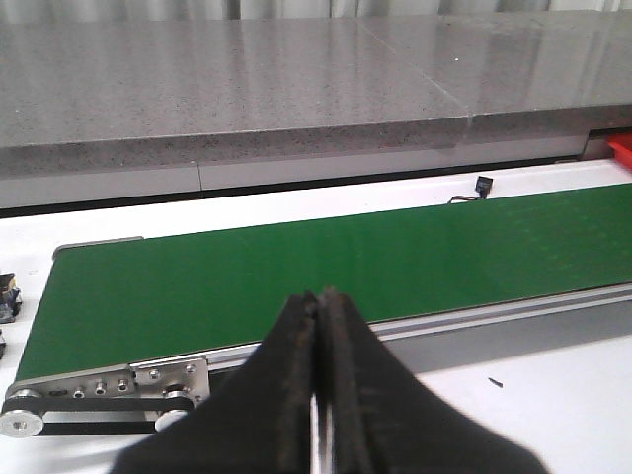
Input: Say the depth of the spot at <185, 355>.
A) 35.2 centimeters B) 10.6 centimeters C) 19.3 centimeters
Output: A
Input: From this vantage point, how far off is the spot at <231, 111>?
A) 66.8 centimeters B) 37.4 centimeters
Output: A
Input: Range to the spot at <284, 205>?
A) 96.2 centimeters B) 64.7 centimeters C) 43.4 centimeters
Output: B
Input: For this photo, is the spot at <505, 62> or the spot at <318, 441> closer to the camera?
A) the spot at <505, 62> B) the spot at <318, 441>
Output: B
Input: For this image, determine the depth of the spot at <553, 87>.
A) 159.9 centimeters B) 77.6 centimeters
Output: B
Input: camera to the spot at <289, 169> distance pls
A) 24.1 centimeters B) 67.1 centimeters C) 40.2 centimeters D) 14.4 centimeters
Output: B
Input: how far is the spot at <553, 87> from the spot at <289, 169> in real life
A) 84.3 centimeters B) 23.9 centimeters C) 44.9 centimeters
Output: C
